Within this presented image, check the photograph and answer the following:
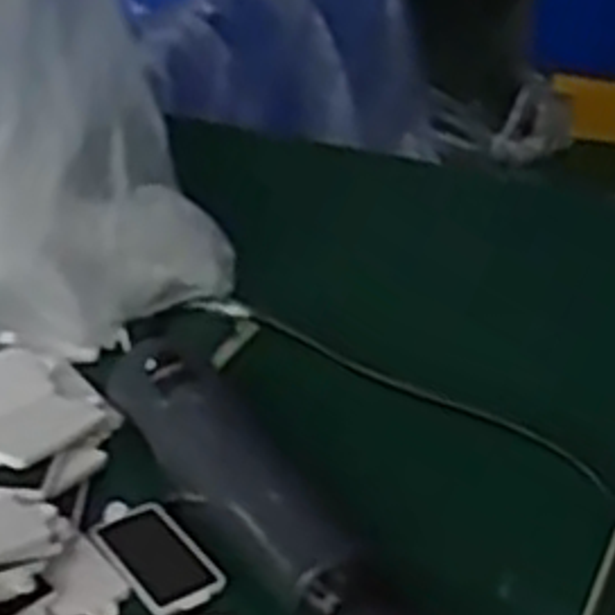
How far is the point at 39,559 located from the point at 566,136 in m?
1.878

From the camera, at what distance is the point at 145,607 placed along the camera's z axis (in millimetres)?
525

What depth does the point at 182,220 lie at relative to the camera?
715mm

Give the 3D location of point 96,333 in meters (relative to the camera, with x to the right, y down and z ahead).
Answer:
(-0.102, 0.013, 0.660)

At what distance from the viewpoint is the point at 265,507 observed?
1.747 feet

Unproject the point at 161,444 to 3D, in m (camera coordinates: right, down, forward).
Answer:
(-0.062, 0.058, 0.576)

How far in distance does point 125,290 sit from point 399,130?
2.213ft

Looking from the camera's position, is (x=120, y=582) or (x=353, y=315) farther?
(x=353, y=315)

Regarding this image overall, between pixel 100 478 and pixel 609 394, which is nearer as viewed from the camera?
pixel 100 478

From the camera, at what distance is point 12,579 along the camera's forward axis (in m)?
0.514

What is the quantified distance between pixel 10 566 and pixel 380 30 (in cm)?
86.5

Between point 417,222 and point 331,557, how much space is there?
0.393m

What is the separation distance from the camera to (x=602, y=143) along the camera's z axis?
2.306m

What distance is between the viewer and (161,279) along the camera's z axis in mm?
705

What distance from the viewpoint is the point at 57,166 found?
0.644m

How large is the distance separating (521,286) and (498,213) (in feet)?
0.162

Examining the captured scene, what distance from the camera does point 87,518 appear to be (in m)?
0.570

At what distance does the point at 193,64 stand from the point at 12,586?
564 mm

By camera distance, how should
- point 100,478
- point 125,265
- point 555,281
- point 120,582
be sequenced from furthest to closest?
point 555,281, point 125,265, point 100,478, point 120,582

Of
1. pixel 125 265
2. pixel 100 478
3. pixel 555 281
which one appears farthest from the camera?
pixel 555 281

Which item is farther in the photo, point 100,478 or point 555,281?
point 555,281

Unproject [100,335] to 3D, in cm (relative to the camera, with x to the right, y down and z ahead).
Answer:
(-10.0, 1.4, 66.5)

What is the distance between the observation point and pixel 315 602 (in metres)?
0.492
